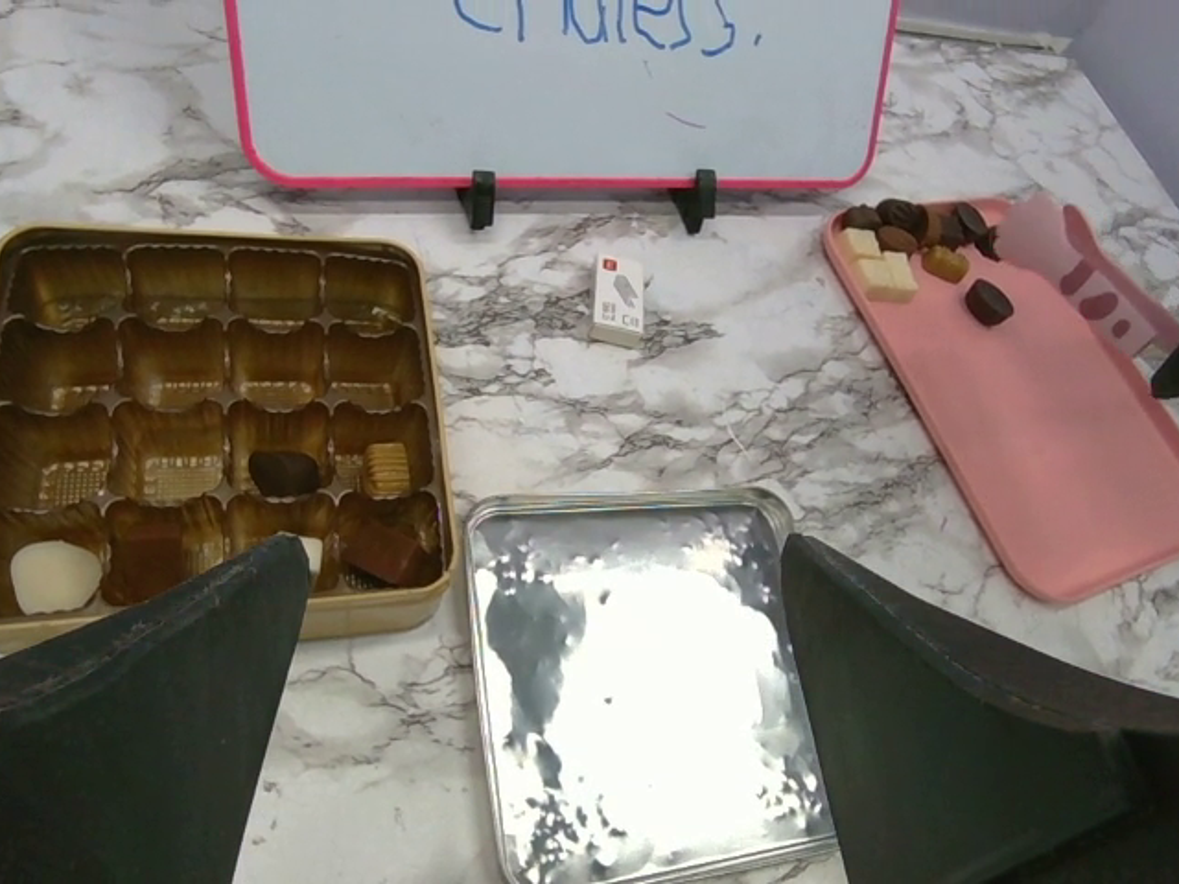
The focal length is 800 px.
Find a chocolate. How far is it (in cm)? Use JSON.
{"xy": [282, 470], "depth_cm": 35.1}
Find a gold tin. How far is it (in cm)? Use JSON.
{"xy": [185, 350], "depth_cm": 36.0}
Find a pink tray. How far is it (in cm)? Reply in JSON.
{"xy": [1080, 474], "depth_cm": 54.4}
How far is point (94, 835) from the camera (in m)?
0.082
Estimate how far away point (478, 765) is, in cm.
35.0
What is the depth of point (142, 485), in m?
0.349
